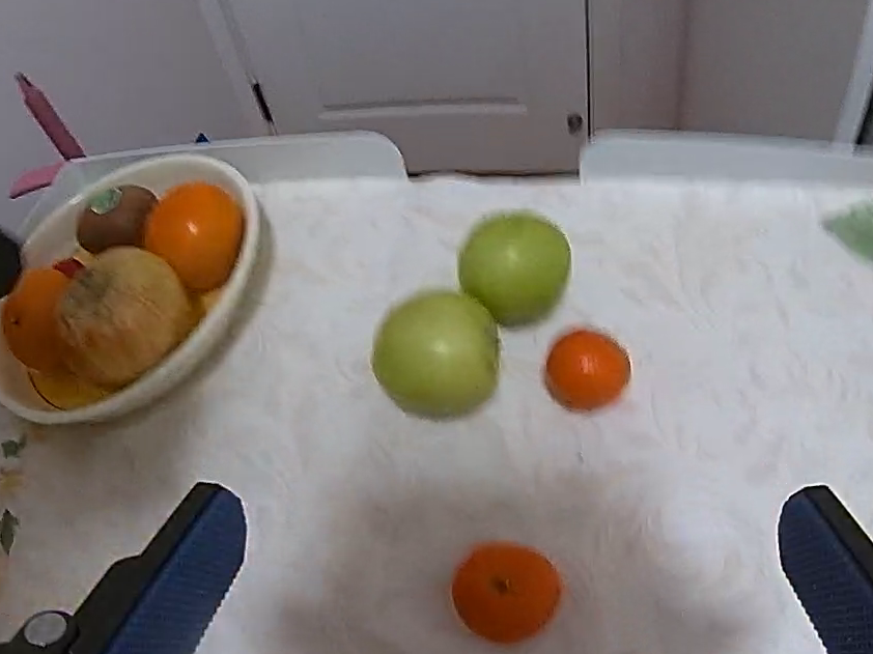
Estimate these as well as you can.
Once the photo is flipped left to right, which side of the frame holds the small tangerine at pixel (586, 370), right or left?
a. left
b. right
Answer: a
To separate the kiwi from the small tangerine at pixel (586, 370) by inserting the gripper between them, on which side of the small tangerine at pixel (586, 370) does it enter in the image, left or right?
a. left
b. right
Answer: a
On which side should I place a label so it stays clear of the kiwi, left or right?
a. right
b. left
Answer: a
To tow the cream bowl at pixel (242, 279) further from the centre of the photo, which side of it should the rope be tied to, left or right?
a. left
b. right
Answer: a
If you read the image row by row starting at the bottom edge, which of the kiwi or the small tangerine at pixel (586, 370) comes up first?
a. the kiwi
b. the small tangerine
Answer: b
